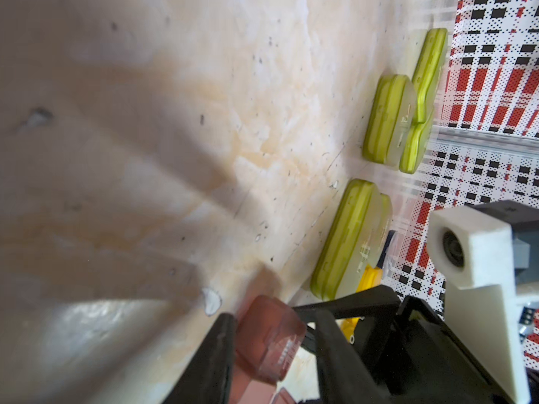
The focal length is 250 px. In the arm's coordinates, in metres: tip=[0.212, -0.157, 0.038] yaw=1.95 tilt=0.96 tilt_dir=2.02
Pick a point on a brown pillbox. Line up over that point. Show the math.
Brown pillbox: pixel (268, 346)
Spot straight below the gripper: (221, 291)
Gap right in the picture ~ 0.006 m
Gap up in the picture ~ -0.023 m
Picture right, in the arm's axes = (cos(yaw), sin(yaw)) = (cos(1.95), sin(1.95)) = (-0.370, 0.929)
Picture up, in the arm's axes = (-sin(yaw), cos(yaw)) = (-0.929, -0.370)
Move = gap right * picture right + gap up * picture up = 0.006 * (-0.370, 0.929) + (-0.023) * (-0.929, -0.370) = (0.019, 0.014) m
Target = tip + move = (0.212, -0.157) + (0.019, 0.014) = (0.231, -0.143) m
Distance to move = sqrt(0.019**2 + 0.014**2) = 0.024 m
Lined up before moving (within 0.02 m)? 0.024 >= 0.02, so no
